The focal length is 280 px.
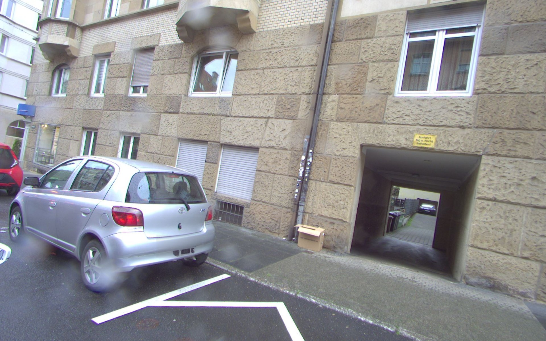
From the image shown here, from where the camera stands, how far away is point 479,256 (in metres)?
4.97

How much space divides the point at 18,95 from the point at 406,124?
35.2 meters

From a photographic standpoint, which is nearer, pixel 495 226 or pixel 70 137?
pixel 495 226

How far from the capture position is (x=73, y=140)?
42.0ft

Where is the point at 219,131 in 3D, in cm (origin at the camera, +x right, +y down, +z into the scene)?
(-161, -132, 828)

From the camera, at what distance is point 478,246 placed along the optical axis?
4985 millimetres

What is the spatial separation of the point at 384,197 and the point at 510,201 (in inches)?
326

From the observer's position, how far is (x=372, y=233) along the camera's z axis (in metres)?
11.8

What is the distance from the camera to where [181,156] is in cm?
926

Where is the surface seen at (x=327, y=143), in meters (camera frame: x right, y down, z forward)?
(1.24, -0.78, 6.57)

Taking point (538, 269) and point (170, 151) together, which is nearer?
point (538, 269)

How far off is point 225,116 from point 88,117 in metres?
7.86

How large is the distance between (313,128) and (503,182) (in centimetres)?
378

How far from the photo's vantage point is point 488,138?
506 centimetres

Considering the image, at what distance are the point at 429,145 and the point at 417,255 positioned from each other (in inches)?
229

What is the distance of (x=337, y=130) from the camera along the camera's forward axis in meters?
6.45

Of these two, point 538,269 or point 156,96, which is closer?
point 538,269

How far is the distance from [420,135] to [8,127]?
3532 centimetres

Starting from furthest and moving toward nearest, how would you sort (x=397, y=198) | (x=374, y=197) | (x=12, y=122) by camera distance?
(x=397, y=198), (x=12, y=122), (x=374, y=197)

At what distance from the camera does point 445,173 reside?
28.9 feet

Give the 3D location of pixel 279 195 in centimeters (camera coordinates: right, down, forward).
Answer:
(14, 41, 712)

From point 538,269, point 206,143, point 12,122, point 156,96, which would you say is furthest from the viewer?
point 12,122

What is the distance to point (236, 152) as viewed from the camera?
810 centimetres
